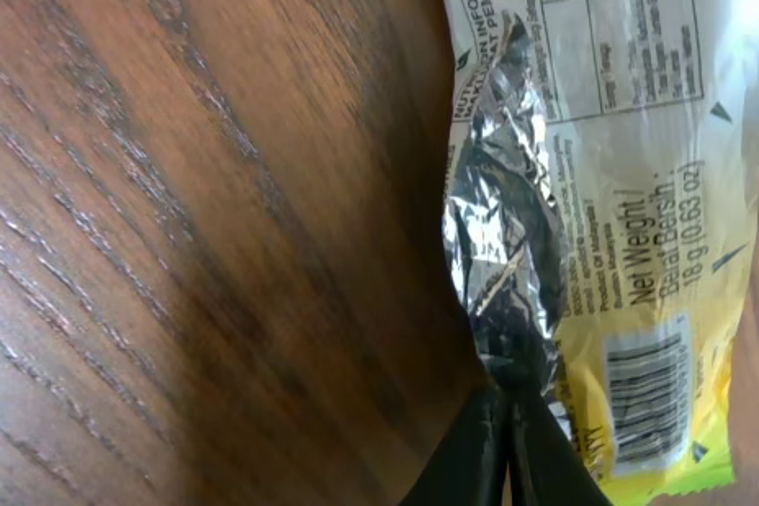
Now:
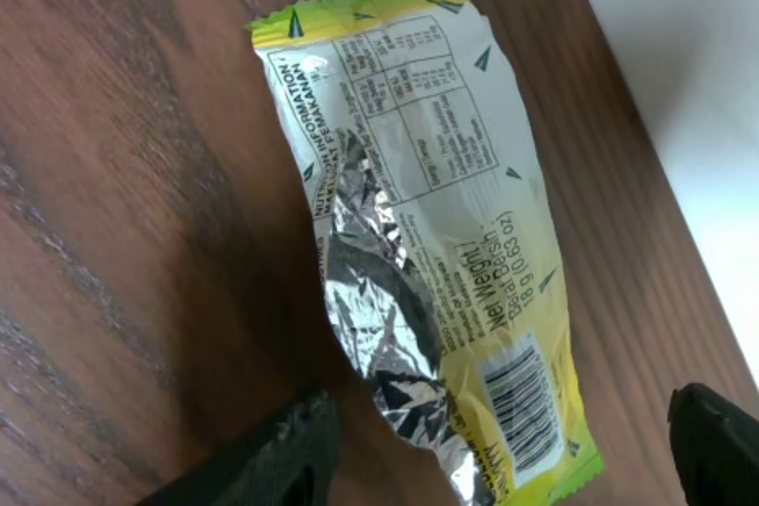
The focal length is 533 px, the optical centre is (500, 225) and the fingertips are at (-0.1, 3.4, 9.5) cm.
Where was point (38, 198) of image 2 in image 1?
[201, 40]
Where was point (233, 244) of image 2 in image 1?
[400, 128]
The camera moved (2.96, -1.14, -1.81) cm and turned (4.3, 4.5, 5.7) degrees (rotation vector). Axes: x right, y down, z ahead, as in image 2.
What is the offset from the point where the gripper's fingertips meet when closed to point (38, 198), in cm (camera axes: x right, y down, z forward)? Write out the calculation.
Same point in image 1: (201, 40)
Lens distortion: small
Without the rotation = (201, 40) rotated by (-4.3, -4.5, -5.7) degrees = (135, 109)
Shift in x = 135 - 38 = 97 px
Pixels from centre = 135 - 500 = -365 px
Depth = (focal length * move right - pixels from centre * move ahead) / shift = (533 * 2.96 - (-365) * (-1.81)) / 97 = (1577.68 - 660.65) / 97 = 917.03 / 97 = 9.5 cm
Right of the camera = (x - centre x) * depth / focal length = (38 - 500) * 9.5 / 533 = -8.2 cm
Down from the camera = (y - centre y) * depth / focal length = (198 - 225) * 9.5 / 533 = -0.5 cm
From the fingertips = (right, down, depth) - fingertips = (-8.2, -0.5, 9.5) - (-0.1, 3.4, 9.5) = (-8.1, -3.9, 0.0) cm
Between the fingers? no
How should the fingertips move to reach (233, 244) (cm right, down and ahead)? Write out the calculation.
Same point in image 1: (400, 128)
Lens distortion: small
Without the rotation = (400, 128) rotated by (-4.3, -4.5, -5.7) degrees = (350, 180)
Shift in x = 350 - 233 = 117 px
Pixels from centre = 350 - 500 = -150 px
Depth = (focal length * move right - pixels from centre * move ahead) / shift = (533 * 2.96 - (-150) * (-1.81)) / 117 = (1577.68 - 271.5) / 117 = 1306.18 / 117 = 11.2 cm
Right of the camera = (x - centre x) * depth / focal length = (233 - 500) * 11.2 / 533 = -5.6 cm
Down from the camera = (y - centre y) * depth / focal length = (244 - 225) * 11.2 / 533 = 0.4 cm
From the fingertips = (right, down, depth) - fingertips = (-5.6, 0.4, 11.2) - (-0.1, 3.4, 9.5) = (-5.5, -3.0, 1.7) cm
Between the fingers? no
